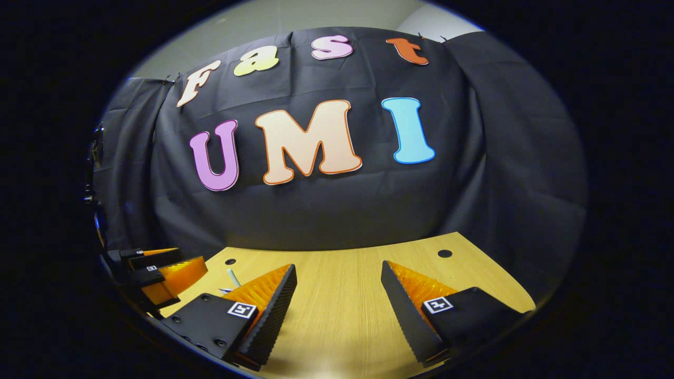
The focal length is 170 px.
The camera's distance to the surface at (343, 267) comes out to 498 mm.
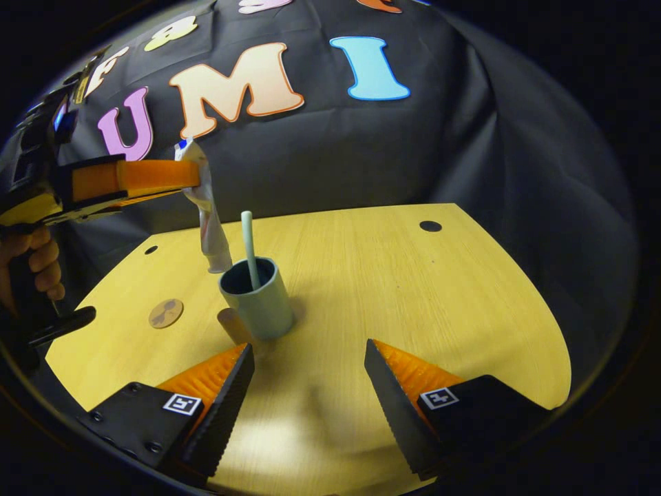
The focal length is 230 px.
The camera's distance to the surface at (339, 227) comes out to 513 mm.
